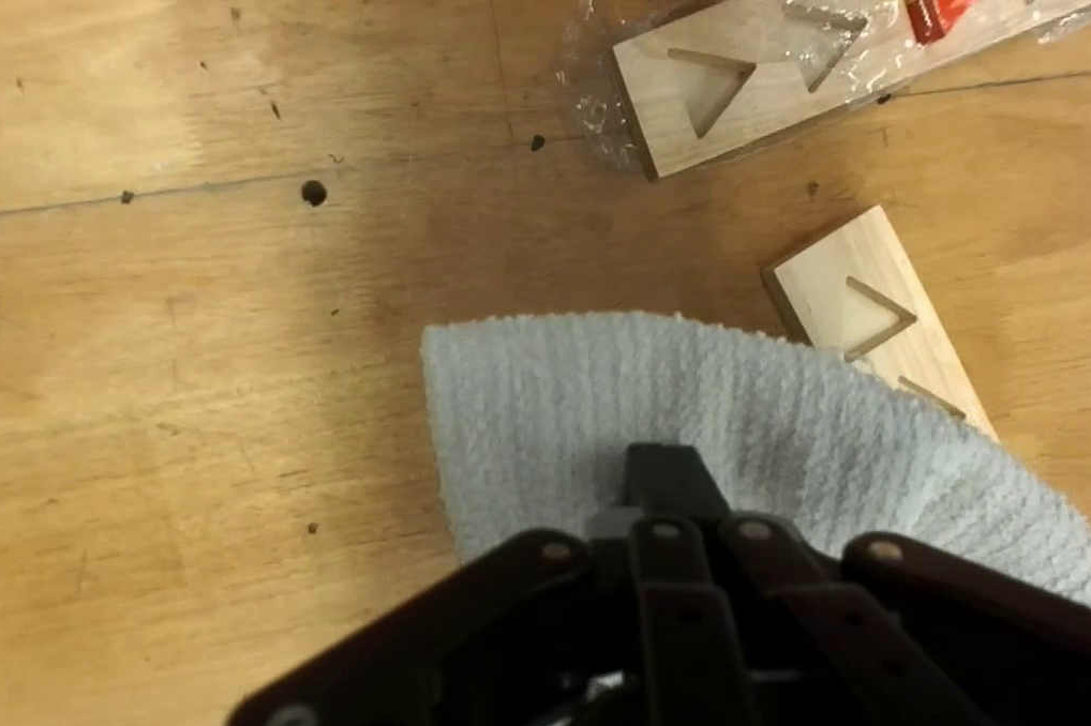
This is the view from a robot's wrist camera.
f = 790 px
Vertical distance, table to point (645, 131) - 1.5 centimetres.
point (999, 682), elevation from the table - 22.8 centimetres.
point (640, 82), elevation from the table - 1.5 centimetres.
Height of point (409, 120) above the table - 0.0 centimetres.
